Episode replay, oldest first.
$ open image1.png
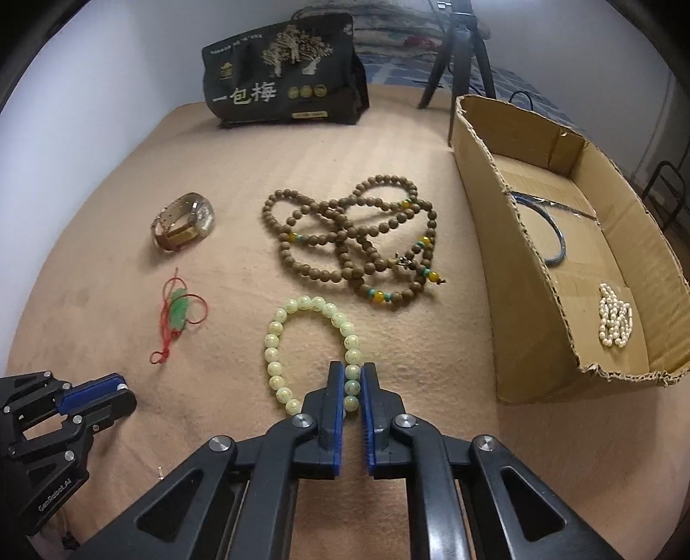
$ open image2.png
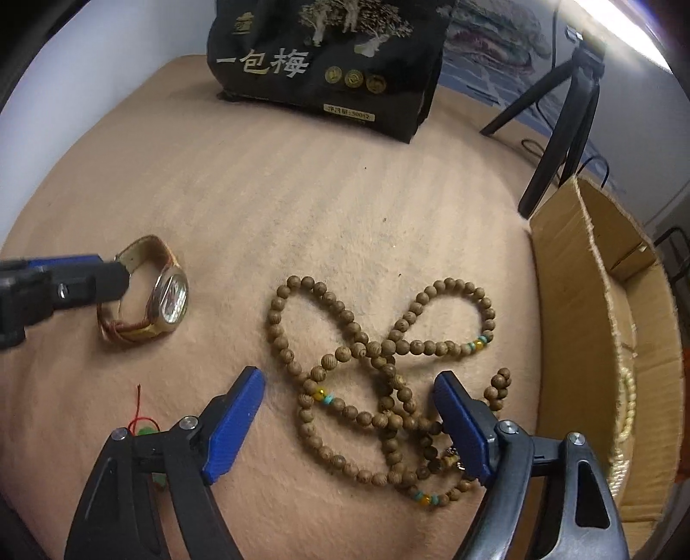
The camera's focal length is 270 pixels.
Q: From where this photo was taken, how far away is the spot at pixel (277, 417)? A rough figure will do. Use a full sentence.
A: Along the camera's viewing axis, the spot at pixel (277, 417) is 10 cm out.
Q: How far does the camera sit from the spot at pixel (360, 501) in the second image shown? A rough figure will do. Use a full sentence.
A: The spot at pixel (360, 501) in the second image shown is at a depth of 9 cm.
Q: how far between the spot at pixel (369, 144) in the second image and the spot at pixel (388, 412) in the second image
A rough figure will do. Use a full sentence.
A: The actual distance between the spot at pixel (369, 144) in the second image and the spot at pixel (388, 412) in the second image is close to 19 cm.
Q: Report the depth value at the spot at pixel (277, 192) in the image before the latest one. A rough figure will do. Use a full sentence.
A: The camera sees the spot at pixel (277, 192) in the image before the latest one at a depth of 19 cm.
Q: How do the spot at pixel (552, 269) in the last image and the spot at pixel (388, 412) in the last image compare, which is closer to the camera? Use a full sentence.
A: From the camera's viewpoint, the closer of the spot at pixel (552, 269) in the last image and the spot at pixel (388, 412) in the last image is the spot at pixel (388, 412) in the last image.
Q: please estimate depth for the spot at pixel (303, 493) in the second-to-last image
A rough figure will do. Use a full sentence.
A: In camera coordinates, the spot at pixel (303, 493) in the second-to-last image has a depth of 10 cm.
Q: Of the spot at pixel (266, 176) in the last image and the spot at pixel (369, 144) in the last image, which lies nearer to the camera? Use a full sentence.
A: Comparing the spot at pixel (266, 176) in the last image and the spot at pixel (369, 144) in the last image, the smaller distance from the camera belongs to the spot at pixel (266, 176) in the last image.
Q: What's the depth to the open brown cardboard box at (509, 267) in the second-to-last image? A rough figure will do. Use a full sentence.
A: The distance between the lens and the open brown cardboard box at (509, 267) in the second-to-last image is 10 cm.
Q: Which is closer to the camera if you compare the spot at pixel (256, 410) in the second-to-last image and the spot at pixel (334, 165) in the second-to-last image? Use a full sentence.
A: Of the spot at pixel (256, 410) in the second-to-last image and the spot at pixel (334, 165) in the second-to-last image, the lower depth value goes to the spot at pixel (256, 410) in the second-to-last image.
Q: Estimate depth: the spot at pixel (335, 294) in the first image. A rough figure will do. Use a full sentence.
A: The estimated depth of the spot at pixel (335, 294) in the first image from the camera is 15 cm.
